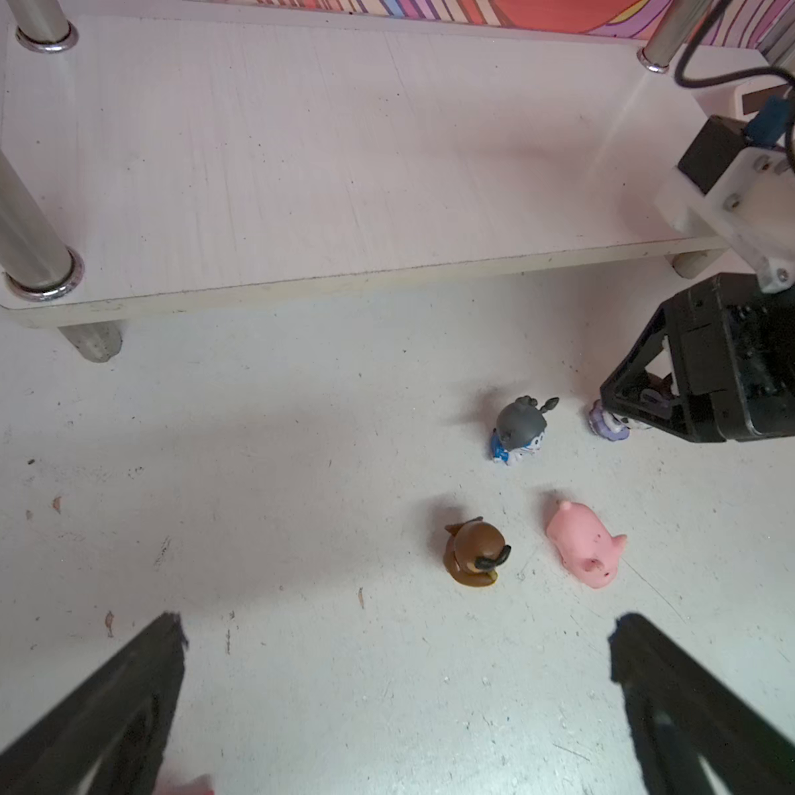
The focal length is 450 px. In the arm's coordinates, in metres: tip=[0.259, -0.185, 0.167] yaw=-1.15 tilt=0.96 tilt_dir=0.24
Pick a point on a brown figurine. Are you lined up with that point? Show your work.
Brown figurine: pixel (470, 550)
Going straight down, the gripper lands at: (325, 634)
Error right in the picture ~ 0.067 m
Error up in the picture ~ 0.035 m
Picture right, in the arm's axes = (cos(yaw), sin(yaw)) = (cos(-1.15), sin(-1.15)) = (0.408, -0.913)
Picture up, in the arm's axes = (-sin(yaw), cos(yaw)) = (0.913, 0.408)
Move = error right * picture right + error up * picture up = 0.067 * (0.408, -0.913) + 0.035 * (0.913, 0.408) = (0.059, -0.047) m
Target = tip + move = (0.259, -0.185) + (0.059, -0.047) = (0.318, -0.232) m
Distance to move = sqrt(0.059**2 + (-0.047)**2) = 0.075 m
Lined up (within 0.02 m)? 0.075 >= 0.02, so no
